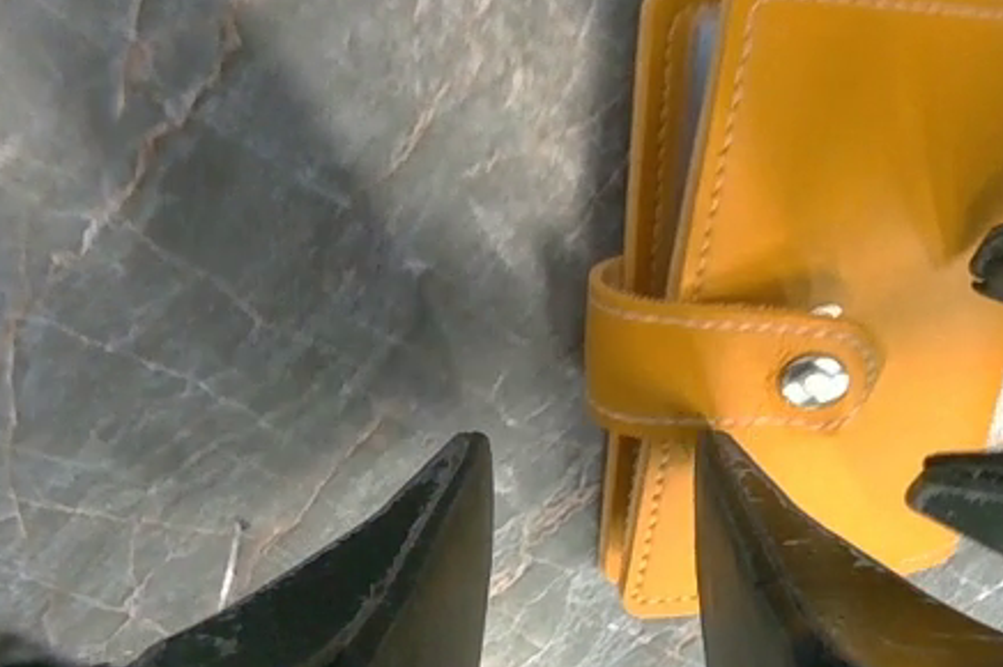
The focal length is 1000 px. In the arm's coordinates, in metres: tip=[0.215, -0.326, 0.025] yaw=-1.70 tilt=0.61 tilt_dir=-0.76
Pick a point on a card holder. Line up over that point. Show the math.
Card holder: at (854, 100)
Where the gripper would land: (553, 412)
Error right in the picture ≈ 0.037 m
Error up in the picture ≈ 0.051 m
Picture right, in the arm's axes = (cos(yaw), sin(yaw)) = (cos(-1.70), sin(-1.70)) = (-0.129, -0.992)
Picture up, in the arm's axes = (-sin(yaw), cos(yaw)) = (0.992, -0.129)
Move = error right × picture right + error up × picture up = 0.037 × (-0.129, -0.992) + 0.051 × (0.992, -0.129) = (0.046, -0.043) m
New position = tip + move = (0.215, -0.326) + (0.046, -0.043) = (0.261, -0.369) m
Distance to move = √(0.046² + (-0.043)²) = 0.063 m
Already lined up (within 0.02 m)? 0.063 ≥ 0.02, so no
